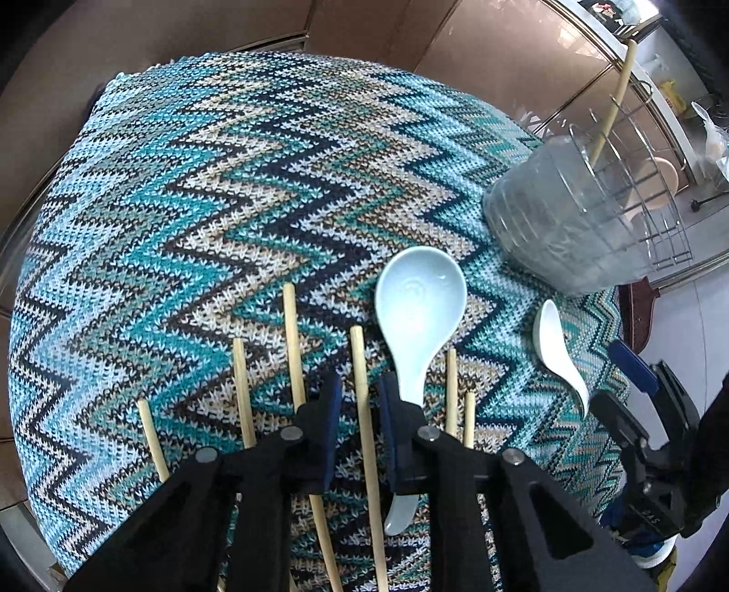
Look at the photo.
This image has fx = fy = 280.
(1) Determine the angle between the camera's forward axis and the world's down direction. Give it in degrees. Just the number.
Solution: 24
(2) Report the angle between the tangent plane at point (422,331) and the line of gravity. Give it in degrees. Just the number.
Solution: 76
